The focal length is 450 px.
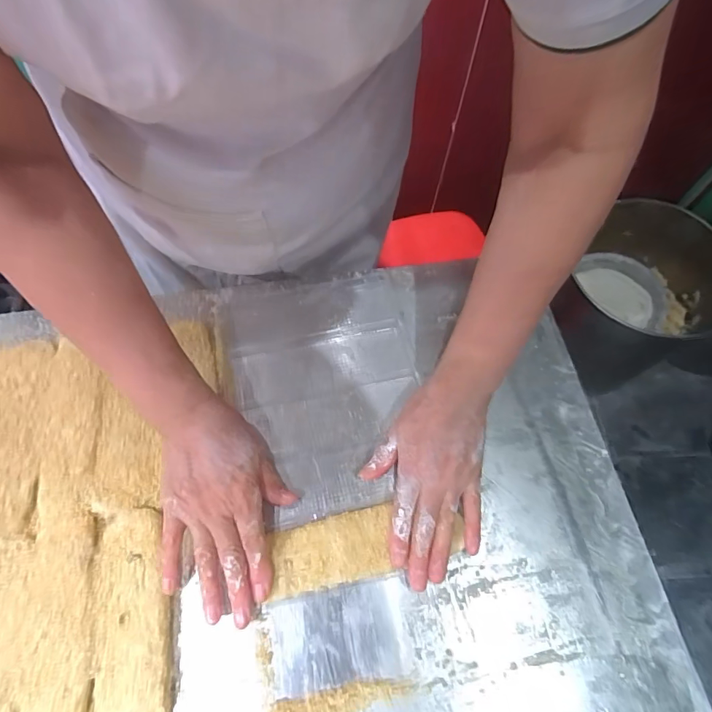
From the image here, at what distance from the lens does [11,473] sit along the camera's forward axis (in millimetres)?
423

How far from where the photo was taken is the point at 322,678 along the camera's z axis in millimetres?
366

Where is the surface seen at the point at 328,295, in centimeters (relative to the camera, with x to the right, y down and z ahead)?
(-3.2, -7.1, 52.6)

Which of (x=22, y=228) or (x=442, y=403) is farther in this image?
(x=442, y=403)

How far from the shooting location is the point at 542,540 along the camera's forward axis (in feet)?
1.368

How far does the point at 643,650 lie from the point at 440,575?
0.185m

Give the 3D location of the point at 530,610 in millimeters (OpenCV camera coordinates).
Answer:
(153, 223, 393)

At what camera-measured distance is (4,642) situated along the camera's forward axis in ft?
1.192

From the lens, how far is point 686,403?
1.430m

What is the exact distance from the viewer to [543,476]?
44.1 centimetres

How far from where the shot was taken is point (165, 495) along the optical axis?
381 mm

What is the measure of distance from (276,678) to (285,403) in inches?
9.36

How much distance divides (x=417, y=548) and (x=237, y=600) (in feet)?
0.510

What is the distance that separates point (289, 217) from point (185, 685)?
1.357ft

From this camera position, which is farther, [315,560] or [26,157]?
[315,560]

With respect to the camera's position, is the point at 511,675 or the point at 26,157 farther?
the point at 511,675

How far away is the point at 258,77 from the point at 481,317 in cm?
25.3

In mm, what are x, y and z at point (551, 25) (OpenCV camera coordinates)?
(110, -187, 254)

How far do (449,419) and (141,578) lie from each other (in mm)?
300

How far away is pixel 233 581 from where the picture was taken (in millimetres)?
371

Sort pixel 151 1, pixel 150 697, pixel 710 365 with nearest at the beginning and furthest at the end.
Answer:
pixel 151 1, pixel 150 697, pixel 710 365

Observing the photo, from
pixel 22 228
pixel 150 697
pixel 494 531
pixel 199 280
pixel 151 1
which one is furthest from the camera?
pixel 199 280

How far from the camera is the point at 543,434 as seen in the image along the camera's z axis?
0.454 metres
